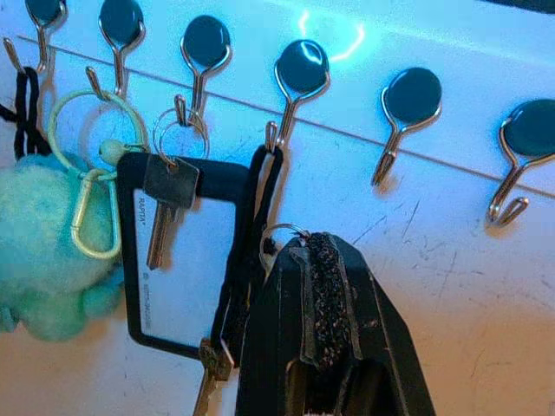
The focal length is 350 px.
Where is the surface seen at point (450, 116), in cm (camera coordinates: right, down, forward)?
(6.0, -3.0, 12.0)

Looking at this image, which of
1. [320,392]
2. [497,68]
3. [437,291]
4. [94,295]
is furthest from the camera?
[94,295]

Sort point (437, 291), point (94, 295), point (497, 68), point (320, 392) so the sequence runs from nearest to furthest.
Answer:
point (320, 392) < point (497, 68) < point (437, 291) < point (94, 295)

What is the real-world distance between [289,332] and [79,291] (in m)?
0.134

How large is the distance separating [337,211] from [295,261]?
0.174 feet

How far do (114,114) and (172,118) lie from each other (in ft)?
0.106

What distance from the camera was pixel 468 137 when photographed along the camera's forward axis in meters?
0.120

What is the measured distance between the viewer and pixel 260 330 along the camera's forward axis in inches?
2.86

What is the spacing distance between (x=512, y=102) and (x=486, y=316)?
0.262 feet

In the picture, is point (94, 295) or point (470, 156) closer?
point (470, 156)

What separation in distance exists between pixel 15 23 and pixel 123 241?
114mm

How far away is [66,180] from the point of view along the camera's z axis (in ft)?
0.503

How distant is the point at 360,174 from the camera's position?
0.437 feet

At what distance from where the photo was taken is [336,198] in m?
0.138

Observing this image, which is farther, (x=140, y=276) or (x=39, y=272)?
(x=140, y=276)

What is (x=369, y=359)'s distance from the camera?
65mm

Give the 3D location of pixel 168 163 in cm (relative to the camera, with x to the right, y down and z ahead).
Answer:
(-4.5, -1.6, 14.3)

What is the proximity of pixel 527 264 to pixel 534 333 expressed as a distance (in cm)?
2.8

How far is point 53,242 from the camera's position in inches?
5.70

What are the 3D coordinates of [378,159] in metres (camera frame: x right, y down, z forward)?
(0.038, -0.016, 0.130)

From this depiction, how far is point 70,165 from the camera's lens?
0.156 m

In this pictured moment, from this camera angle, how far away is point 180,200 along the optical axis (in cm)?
14.6

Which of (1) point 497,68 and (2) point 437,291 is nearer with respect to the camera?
(1) point 497,68
